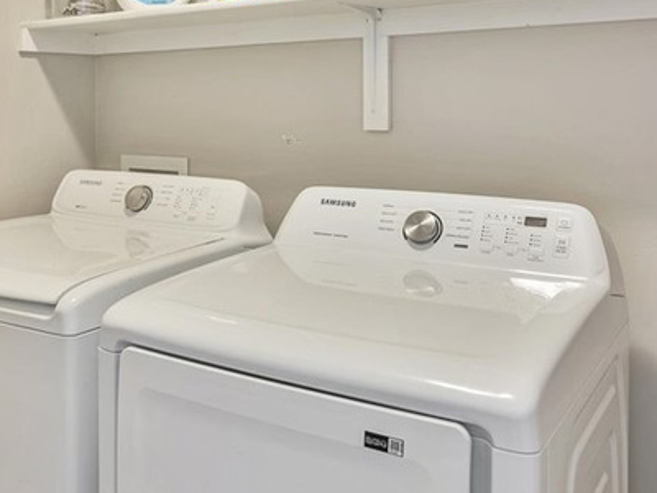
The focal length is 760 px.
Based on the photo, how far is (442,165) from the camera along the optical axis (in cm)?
173

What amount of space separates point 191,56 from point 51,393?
1096 mm

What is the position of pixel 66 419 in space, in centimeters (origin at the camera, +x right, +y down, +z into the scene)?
(-42, 27, 121)

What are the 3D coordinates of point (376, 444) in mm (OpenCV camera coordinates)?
(49, 229, 975)

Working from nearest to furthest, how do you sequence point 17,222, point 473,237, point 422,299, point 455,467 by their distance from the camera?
point 455,467 < point 422,299 < point 473,237 < point 17,222

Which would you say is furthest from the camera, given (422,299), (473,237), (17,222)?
(17,222)

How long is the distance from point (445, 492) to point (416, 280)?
1.61 ft

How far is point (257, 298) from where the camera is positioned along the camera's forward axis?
1227mm

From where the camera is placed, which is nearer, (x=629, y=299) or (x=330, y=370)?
(x=330, y=370)

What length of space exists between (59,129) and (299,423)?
4.57ft

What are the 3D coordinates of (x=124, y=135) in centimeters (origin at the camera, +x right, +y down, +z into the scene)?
(-61, -33, 215)

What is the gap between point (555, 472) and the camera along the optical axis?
989 mm

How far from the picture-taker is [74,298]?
47.0 inches

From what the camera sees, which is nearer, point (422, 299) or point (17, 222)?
point (422, 299)

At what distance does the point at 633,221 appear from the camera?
1.58 m

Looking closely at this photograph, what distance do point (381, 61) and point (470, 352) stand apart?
90 cm

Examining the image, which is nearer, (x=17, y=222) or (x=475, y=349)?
(x=475, y=349)

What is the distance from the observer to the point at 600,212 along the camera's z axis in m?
1.60

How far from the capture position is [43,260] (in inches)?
54.9

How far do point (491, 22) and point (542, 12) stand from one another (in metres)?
0.10

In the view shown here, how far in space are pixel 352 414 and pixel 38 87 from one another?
144 centimetres

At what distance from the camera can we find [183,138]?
6.73ft

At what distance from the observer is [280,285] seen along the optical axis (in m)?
1.32
